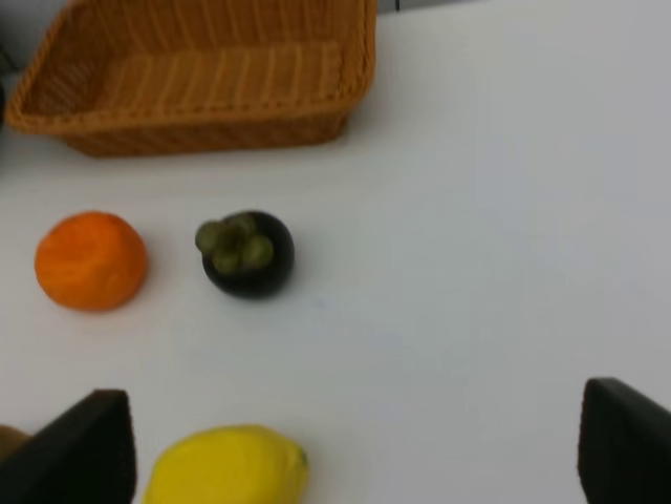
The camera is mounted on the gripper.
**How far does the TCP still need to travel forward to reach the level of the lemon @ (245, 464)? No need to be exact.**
15 cm.

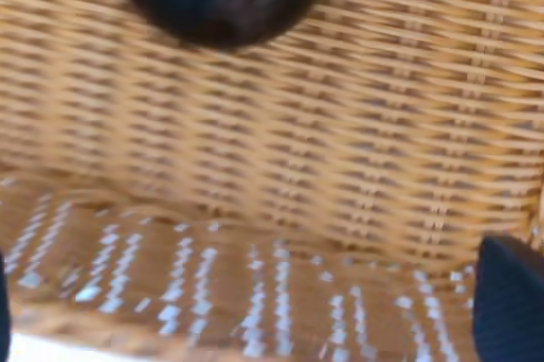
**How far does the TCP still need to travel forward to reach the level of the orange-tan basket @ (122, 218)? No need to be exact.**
11 cm.

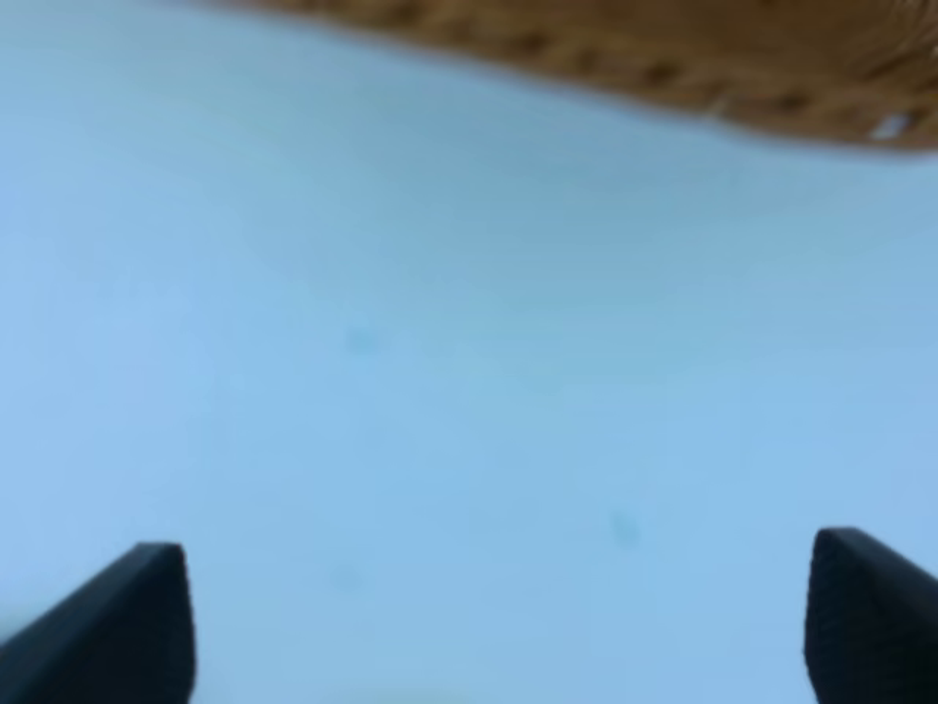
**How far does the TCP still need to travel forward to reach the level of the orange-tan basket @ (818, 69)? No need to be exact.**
15 cm.

